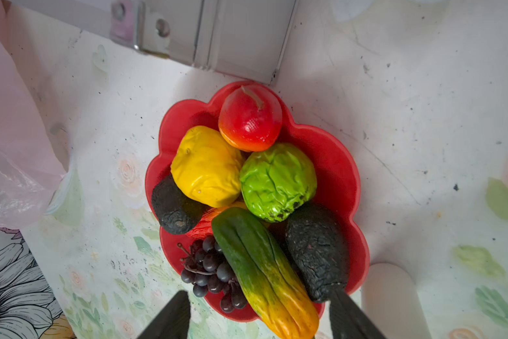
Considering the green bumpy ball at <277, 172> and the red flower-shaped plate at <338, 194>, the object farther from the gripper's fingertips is the red flower-shaped plate.
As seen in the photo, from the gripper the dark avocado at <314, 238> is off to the right.
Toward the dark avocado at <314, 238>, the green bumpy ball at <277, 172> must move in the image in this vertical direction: down.
